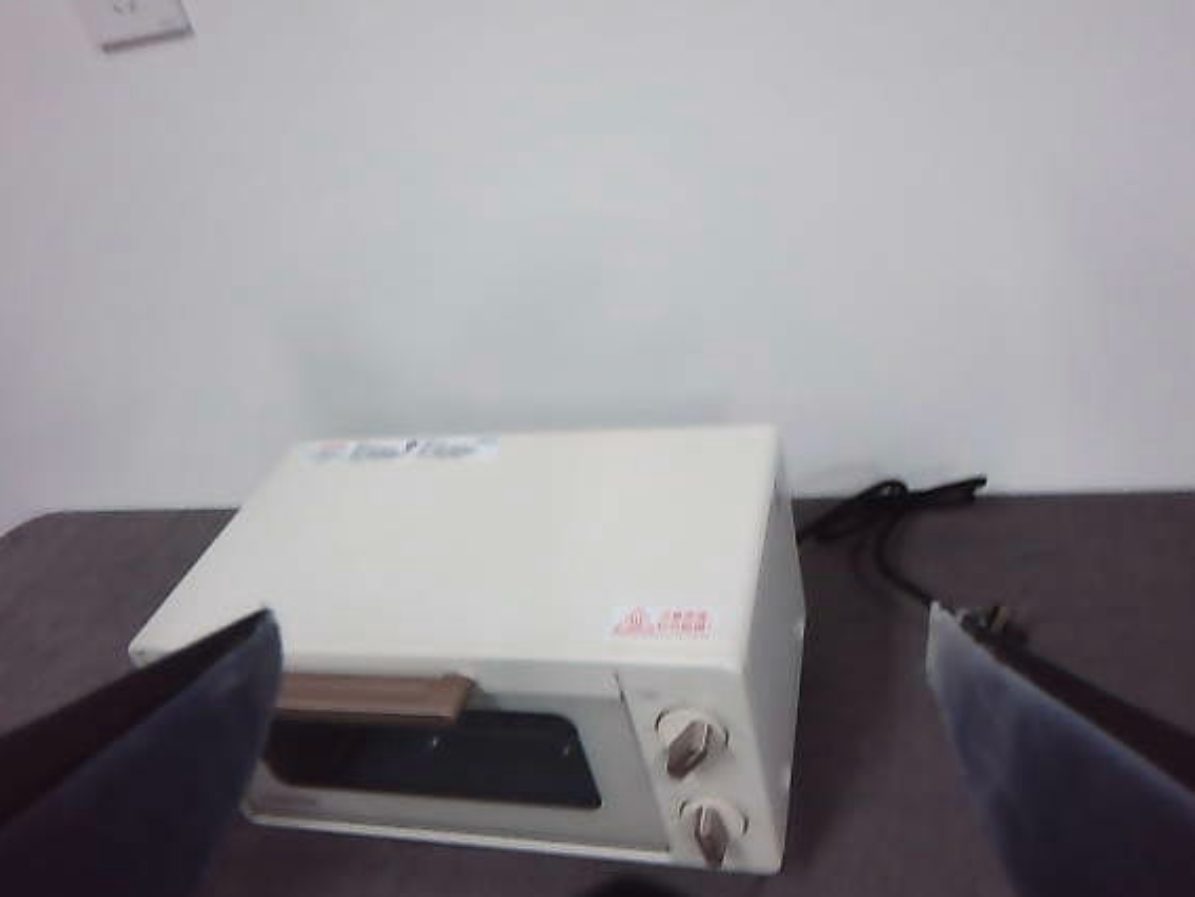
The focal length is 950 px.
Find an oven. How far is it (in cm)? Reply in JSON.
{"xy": [520, 542], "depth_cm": 55.8}
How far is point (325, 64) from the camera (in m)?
0.729
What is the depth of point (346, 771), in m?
0.592
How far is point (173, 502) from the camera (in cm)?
104.2
